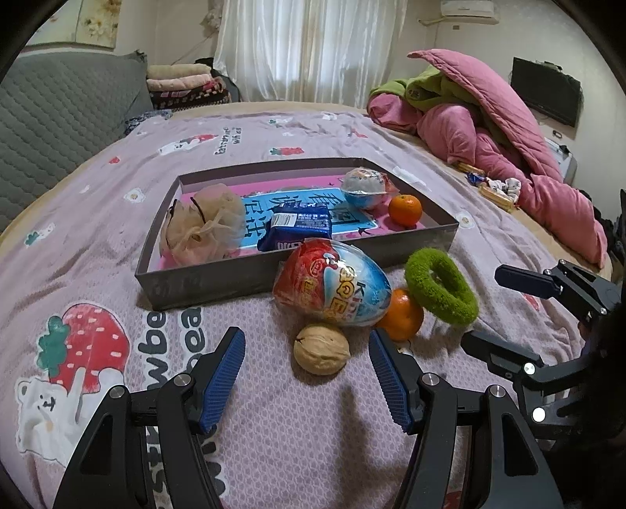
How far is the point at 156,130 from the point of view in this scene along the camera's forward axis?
2.027 ft

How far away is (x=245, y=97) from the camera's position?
206.9 centimetres

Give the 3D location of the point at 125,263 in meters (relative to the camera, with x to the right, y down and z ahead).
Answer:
(-0.198, -0.005, 0.205)

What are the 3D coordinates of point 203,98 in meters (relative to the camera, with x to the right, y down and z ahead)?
(-0.802, -1.289, 1.366)

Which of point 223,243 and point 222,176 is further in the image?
point 222,176

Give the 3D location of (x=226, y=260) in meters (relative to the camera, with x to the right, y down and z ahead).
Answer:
(-0.056, -0.005, 0.157)

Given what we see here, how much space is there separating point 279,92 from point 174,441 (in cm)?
293.6

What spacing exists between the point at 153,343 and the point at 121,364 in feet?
0.10

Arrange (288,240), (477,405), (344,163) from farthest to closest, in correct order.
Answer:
(344,163) > (288,240) > (477,405)

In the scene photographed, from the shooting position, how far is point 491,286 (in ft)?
0.65

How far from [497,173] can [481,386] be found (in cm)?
61.0

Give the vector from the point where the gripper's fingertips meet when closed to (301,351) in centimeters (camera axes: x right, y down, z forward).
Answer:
(-0.5, 1.4, 0.6)

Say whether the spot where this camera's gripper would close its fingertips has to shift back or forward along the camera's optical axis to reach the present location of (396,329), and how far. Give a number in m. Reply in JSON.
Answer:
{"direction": "forward", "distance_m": 0.025}

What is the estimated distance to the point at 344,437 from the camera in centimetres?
10.9

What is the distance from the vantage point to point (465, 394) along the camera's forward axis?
0.07 metres

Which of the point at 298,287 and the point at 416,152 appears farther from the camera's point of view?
the point at 416,152

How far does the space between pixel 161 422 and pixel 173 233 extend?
0.519 feet

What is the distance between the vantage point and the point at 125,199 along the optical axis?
0.28 meters

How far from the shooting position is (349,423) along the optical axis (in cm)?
11.6

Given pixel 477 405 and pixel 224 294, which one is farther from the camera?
pixel 224 294

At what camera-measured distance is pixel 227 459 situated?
9.4 centimetres

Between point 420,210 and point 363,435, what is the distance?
22.8cm

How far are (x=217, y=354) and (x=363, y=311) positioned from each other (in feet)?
0.28

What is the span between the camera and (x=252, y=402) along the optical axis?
12.4cm

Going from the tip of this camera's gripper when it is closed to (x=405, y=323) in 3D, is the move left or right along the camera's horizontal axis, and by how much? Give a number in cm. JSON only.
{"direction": "right", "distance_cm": 6.6}

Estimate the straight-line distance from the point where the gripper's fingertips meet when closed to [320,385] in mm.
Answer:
38

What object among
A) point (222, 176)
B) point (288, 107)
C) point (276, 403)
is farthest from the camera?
point (288, 107)
